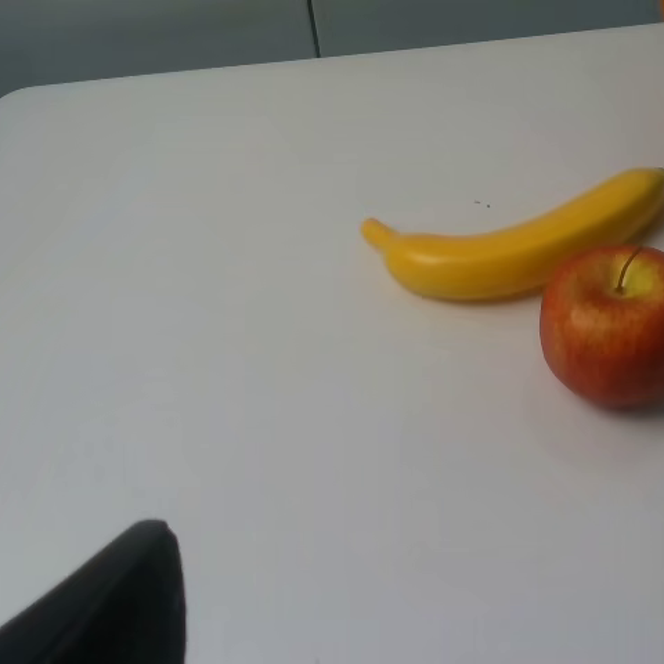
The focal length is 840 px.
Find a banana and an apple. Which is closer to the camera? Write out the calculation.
Banana: at (509, 262), depth ~ 47.8 cm
Apple: at (620, 305), depth ~ 40.2 cm
Depths: 40.2 < 47.8
Closer: apple
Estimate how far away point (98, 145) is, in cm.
60.2
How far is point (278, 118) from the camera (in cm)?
61.6
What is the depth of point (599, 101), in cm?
61.2
